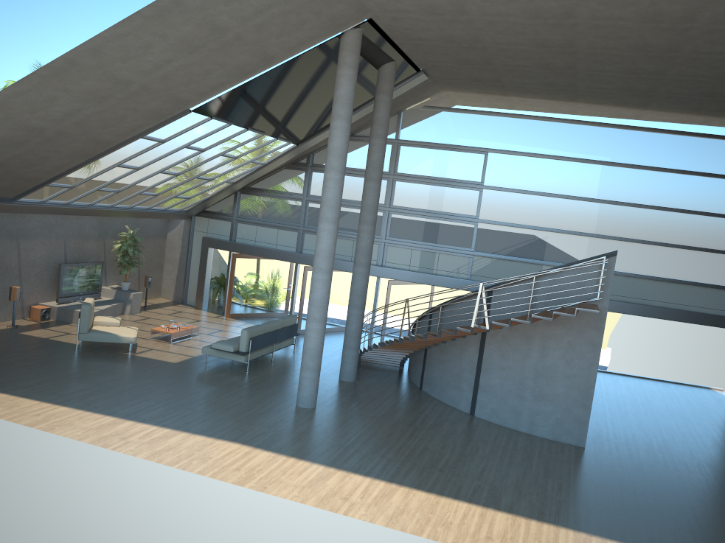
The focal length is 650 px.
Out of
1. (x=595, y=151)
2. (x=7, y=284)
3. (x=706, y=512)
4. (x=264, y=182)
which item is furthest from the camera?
(x=264, y=182)

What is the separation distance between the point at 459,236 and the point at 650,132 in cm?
544

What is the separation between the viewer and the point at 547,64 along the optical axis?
13.1 metres

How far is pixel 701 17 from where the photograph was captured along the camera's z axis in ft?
30.5

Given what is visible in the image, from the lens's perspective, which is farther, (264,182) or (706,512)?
(264,182)

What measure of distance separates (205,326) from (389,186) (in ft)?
20.9

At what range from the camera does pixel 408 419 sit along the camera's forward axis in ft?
40.2

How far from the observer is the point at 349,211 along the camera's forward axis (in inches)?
724

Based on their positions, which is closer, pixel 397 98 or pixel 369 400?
pixel 369 400

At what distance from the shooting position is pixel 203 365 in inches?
557

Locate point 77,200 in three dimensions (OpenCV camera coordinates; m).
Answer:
(-6.74, -1.68, 15.52)

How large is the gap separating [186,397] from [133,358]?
2.76 m

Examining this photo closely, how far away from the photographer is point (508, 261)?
56.6ft

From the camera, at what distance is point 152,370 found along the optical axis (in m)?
13.3

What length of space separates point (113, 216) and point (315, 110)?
6.48 meters

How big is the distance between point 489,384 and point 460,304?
1.71 meters

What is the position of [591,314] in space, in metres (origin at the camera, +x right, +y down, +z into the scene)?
(4.13, 0.78, 11.75)

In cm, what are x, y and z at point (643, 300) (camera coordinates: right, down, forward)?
(723, 74, 1679)

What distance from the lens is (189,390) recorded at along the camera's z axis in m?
12.3

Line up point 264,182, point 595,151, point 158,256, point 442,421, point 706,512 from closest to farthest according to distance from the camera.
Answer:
point 706,512
point 442,421
point 595,151
point 264,182
point 158,256

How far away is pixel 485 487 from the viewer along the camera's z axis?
957cm

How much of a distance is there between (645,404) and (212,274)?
14141 mm

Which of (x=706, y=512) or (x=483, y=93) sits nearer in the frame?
(x=706, y=512)
